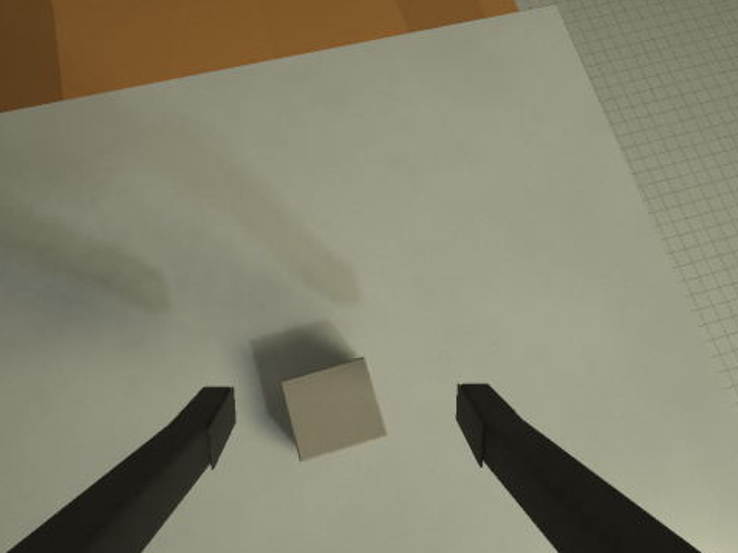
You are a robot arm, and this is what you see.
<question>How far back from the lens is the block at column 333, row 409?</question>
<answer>Close to 16.6 centimetres.</answer>
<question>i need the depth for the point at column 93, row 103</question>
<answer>Maybe 21.4 centimetres.</answer>
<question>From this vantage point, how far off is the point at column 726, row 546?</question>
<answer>Close to 18.6 centimetres.</answer>
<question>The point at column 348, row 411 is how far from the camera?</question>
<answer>Estimated at 16.6 centimetres.</answer>
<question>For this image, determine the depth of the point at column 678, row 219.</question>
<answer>Somewhere near 98.4 centimetres.</answer>
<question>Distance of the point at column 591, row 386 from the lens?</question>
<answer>The point at column 591, row 386 sits about 19.8 centimetres away.</answer>
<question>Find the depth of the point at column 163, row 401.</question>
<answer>Somewhere near 18.0 centimetres.</answer>
